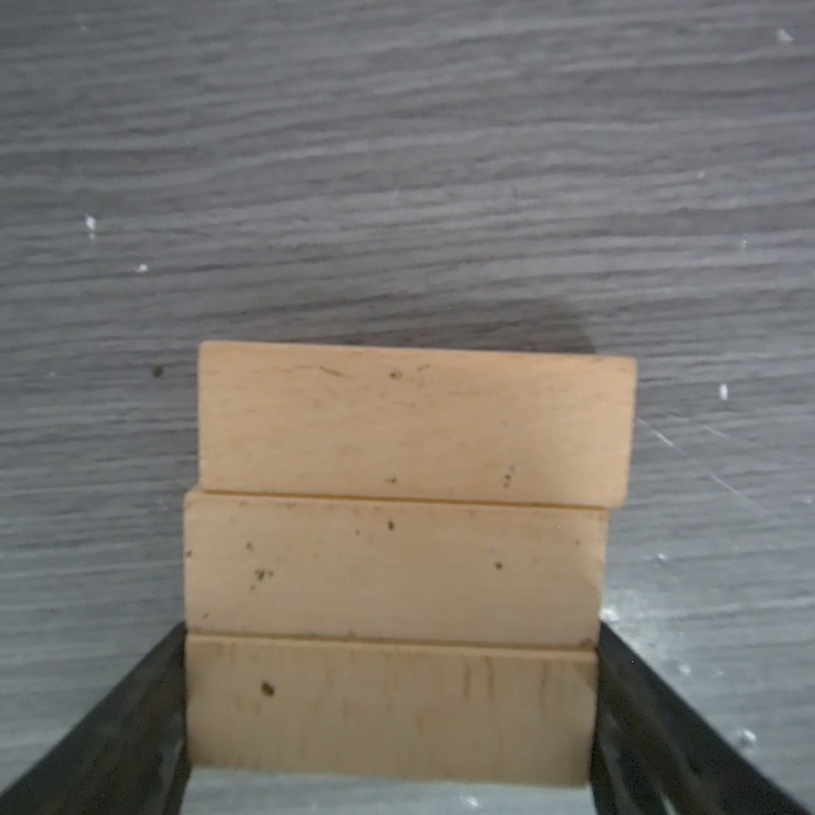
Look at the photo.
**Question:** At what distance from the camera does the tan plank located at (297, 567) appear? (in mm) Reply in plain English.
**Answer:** From the lens, the tan plank located at (297, 567) is about 76 millimeters away.

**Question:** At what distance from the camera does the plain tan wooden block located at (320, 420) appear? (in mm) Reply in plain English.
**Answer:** From the lens, the plain tan wooden block located at (320, 420) is about 75 millimeters away.

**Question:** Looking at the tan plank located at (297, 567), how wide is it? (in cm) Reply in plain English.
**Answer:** To grasp the tan plank located at (297, 567), the gripper must open about 2.2 centimeters.

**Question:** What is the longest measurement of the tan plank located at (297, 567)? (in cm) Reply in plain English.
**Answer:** The span of the tan plank located at (297, 567) along its longest direction is 7.0 centimeters.

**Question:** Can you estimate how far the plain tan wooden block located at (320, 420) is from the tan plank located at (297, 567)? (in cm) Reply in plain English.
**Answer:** Going straight from the tan plank located at (297, 567) to the plain tan wooden block located at (320, 420) covers 2.4 centimeters.

